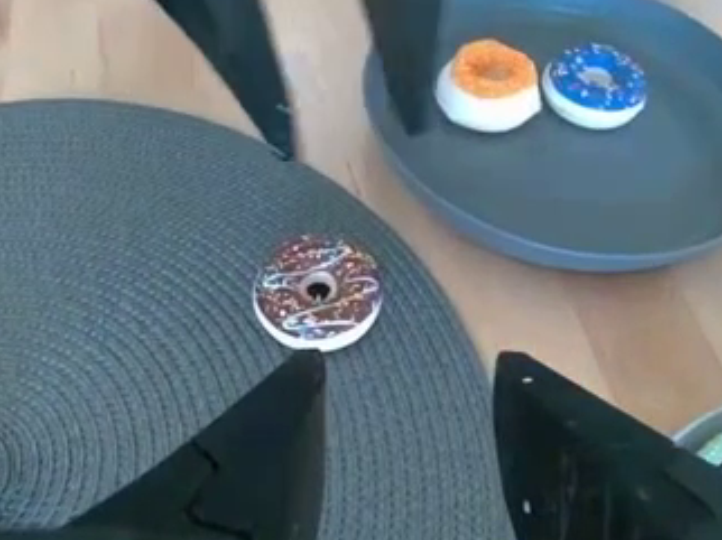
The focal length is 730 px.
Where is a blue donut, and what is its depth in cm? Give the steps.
Location: (588, 57)
Edge pixels: (559, 58), (643, 100)
Apparent span = sqrt((643 - 559)^2 + (100 - 58)^2) = 94 px
Real span ≈ 4.5 cm
Depth = focal length * real span / apparent span = 730 * 4.5 / 94 = 34.9 cm
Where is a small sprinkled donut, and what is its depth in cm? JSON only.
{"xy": [489, 99], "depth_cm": 33.1}
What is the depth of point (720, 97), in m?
0.36
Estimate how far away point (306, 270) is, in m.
0.29
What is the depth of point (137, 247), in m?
0.30
